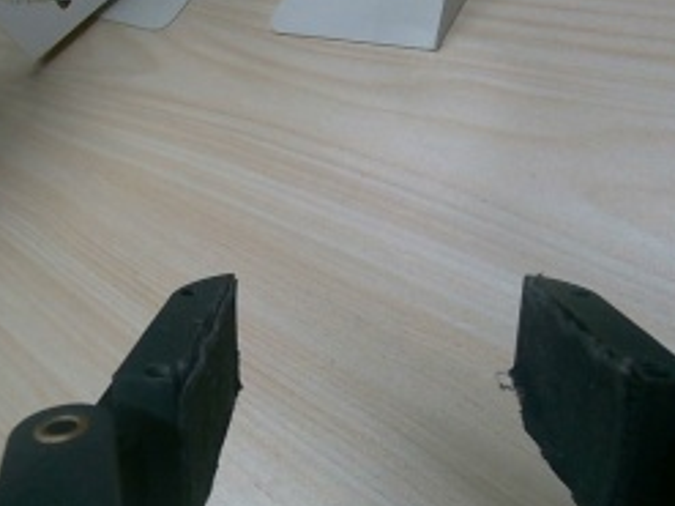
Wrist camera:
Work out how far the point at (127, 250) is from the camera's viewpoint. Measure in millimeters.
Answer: about 230 mm
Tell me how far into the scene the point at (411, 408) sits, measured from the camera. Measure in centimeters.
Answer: about 16.1 cm
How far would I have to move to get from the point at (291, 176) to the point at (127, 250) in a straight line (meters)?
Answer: about 0.072 m
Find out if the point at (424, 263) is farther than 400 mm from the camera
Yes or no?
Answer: no
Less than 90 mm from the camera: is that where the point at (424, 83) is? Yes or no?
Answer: no
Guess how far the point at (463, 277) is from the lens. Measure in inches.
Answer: about 6.8 in
